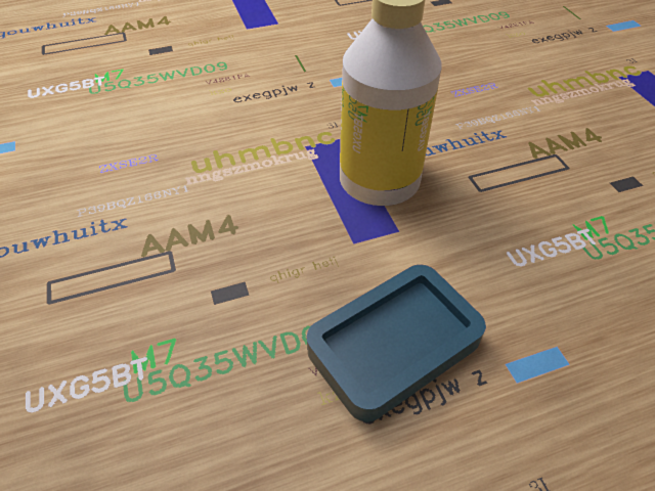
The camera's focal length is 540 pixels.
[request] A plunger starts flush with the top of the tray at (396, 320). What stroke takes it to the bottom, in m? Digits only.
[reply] 0.008
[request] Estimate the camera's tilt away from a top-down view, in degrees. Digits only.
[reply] 40
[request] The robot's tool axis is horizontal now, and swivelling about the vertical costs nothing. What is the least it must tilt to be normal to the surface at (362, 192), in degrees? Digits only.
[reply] 0
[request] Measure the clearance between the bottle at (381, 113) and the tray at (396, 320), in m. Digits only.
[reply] 0.068
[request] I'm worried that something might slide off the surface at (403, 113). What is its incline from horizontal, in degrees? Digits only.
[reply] 90
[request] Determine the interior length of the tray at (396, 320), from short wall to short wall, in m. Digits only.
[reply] 0.076
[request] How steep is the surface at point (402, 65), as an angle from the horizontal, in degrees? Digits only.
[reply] 57
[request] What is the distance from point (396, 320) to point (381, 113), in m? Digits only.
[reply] 0.127
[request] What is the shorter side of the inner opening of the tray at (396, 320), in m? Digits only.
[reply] 0.044
